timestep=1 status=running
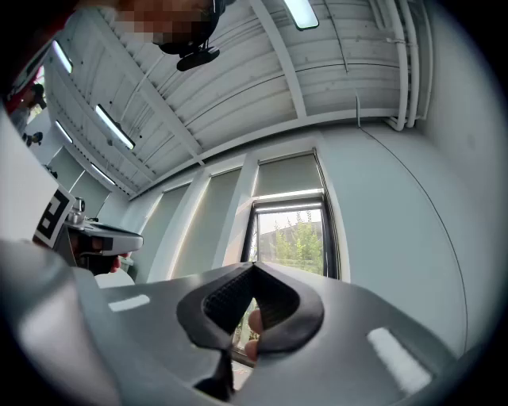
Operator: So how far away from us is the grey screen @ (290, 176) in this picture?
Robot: The depth of the grey screen @ (290, 176) is 1.25 meters.
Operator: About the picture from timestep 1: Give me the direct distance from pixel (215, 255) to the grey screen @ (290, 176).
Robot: The distance separating pixel (215, 255) and the grey screen @ (290, 176) is roughly 1.03 meters.
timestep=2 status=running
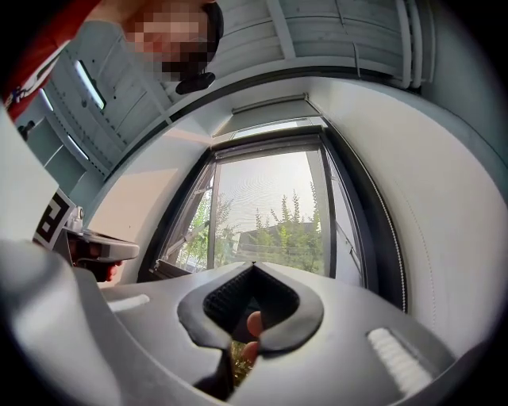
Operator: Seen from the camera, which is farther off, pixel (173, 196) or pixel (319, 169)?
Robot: For pixel (173, 196) versus pixel (319, 169), the deeper object is pixel (319, 169).
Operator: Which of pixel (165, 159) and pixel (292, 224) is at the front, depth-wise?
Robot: Pixel (165, 159) and pixel (292, 224) differ in depth, and the closer of them is pixel (165, 159).
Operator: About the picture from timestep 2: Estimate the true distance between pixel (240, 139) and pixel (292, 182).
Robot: Pixel (240, 139) and pixel (292, 182) sit about 0.41 meters from each other.
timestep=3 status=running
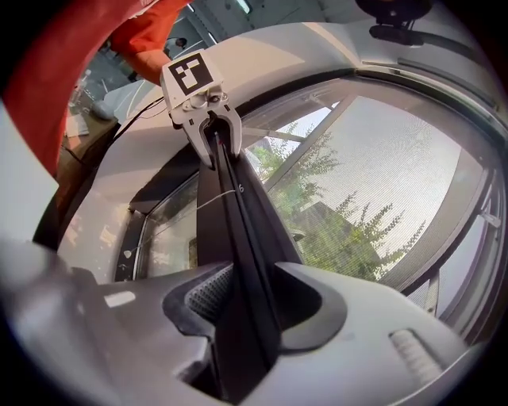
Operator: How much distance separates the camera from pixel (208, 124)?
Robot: Pixel (208, 124) appears at a camera distance of 0.20 meters.
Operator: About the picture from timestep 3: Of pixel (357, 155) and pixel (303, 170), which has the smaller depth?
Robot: Weighing pixel (357, 155) against pixel (303, 170) for camera distance, the nearer is pixel (357, 155).
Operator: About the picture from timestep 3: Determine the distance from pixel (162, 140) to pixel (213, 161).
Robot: Pixel (162, 140) and pixel (213, 161) sit about 0.33 meters from each other.
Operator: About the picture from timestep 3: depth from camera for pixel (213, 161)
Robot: The range from the camera to pixel (213, 161) is 0.21 meters.
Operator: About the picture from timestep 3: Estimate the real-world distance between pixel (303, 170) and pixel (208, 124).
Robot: The distance from pixel (303, 170) to pixel (208, 124) is 0.47 meters.
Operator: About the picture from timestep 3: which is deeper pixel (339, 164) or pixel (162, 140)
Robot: Of pixel (339, 164) and pixel (162, 140), the more remote from the camera is pixel (339, 164).
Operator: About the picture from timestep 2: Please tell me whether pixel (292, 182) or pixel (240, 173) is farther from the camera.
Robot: Between pixel (292, 182) and pixel (240, 173), the more distant from the lens is pixel (240, 173).
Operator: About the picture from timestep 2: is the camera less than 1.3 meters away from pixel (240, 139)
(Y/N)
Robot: Y
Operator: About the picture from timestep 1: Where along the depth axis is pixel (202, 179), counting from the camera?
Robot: The camera depth at pixel (202, 179) is 1.80 meters.
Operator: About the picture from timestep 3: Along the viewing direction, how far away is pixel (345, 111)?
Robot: The depth of pixel (345, 111) is 0.42 meters.
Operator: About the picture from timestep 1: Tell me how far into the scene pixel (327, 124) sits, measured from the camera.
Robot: Pixel (327, 124) lies at roughly 1.24 meters from the camera.
